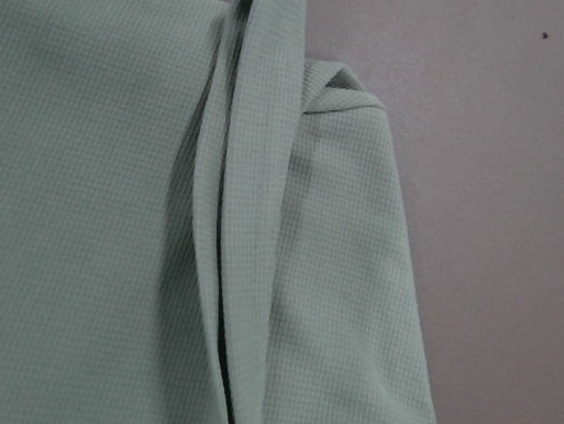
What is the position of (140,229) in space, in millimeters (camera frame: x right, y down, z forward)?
(-53, 7, 190)

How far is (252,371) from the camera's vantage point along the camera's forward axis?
185mm

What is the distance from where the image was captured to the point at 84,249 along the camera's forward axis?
0.183 meters

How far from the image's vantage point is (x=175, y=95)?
203mm

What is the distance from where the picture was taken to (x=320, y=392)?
7.79 inches

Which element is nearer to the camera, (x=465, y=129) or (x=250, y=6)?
(x=250, y=6)

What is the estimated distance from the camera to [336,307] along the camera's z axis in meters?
0.208

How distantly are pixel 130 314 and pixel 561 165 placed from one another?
22.0 centimetres

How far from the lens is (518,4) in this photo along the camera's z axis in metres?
0.272

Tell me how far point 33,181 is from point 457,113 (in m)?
0.190

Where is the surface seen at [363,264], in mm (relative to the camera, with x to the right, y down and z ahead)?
(34, 22, 215)

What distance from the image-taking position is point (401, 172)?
0.230m

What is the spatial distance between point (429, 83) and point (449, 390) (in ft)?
0.459

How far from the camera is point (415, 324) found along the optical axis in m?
0.215

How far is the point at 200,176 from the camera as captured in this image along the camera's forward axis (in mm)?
189

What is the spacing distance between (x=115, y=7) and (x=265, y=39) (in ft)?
0.202

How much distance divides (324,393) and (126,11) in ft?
0.560

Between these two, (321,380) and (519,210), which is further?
(519,210)

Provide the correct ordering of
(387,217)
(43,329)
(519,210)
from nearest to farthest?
(43,329)
(387,217)
(519,210)

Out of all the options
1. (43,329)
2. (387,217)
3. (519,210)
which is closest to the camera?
(43,329)

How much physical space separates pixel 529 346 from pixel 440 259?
5.7 cm

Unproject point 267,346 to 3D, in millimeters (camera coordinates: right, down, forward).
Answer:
(-5, 51, 195)
